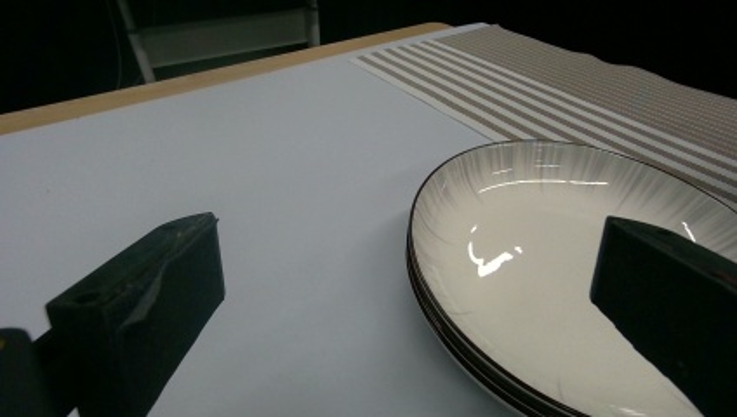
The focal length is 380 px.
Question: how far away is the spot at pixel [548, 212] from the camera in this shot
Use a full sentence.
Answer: The spot at pixel [548, 212] appears at a camera distance of 26.0 centimeters.

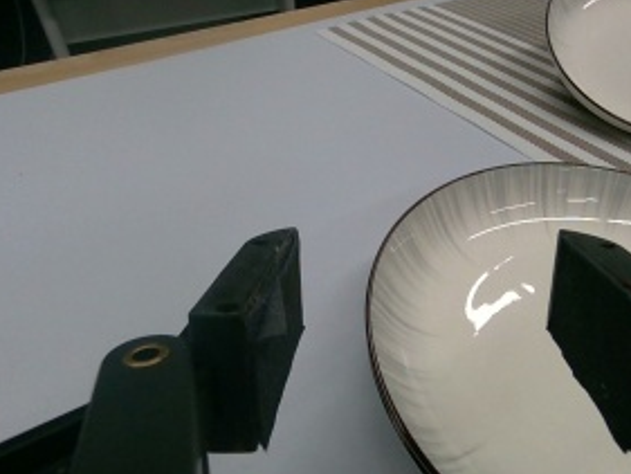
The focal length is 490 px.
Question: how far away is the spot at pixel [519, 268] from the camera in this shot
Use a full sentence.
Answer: The spot at pixel [519, 268] appears at a camera distance of 21.8 centimeters.

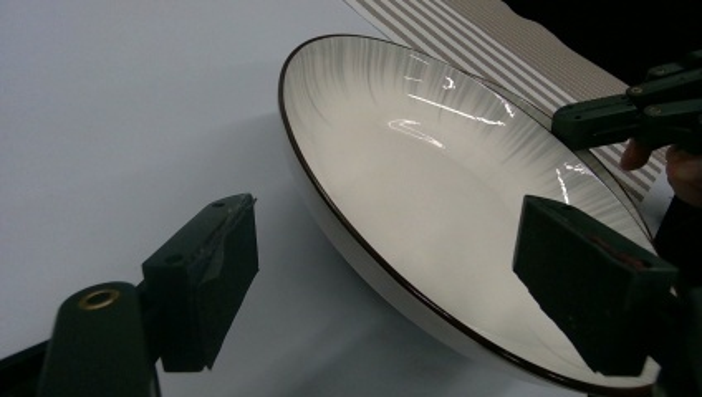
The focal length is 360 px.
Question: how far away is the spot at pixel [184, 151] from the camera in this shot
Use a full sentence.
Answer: The spot at pixel [184, 151] appears at a camera distance of 17.8 centimeters.

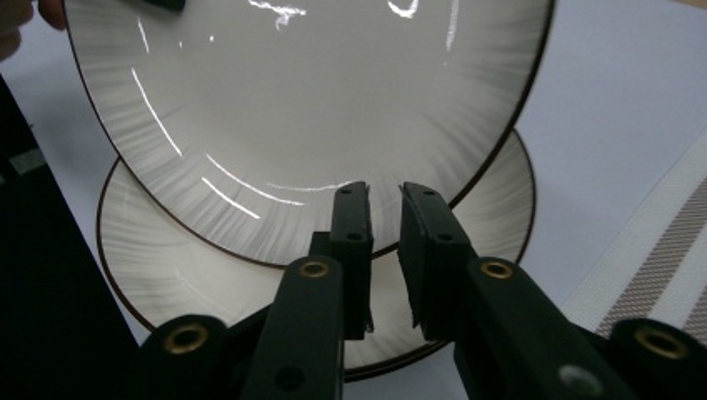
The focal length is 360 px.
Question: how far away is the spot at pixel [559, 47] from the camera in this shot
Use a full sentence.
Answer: The spot at pixel [559, 47] appears at a camera distance of 28.5 centimeters.

